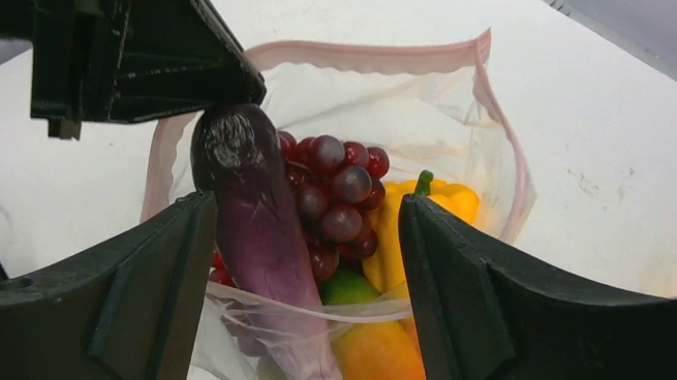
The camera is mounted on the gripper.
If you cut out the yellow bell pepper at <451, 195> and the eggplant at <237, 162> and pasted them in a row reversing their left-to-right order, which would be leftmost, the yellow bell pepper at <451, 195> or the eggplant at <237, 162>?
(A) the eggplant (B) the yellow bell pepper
(B) the yellow bell pepper
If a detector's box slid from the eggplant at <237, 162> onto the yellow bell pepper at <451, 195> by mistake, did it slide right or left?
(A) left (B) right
(B) right
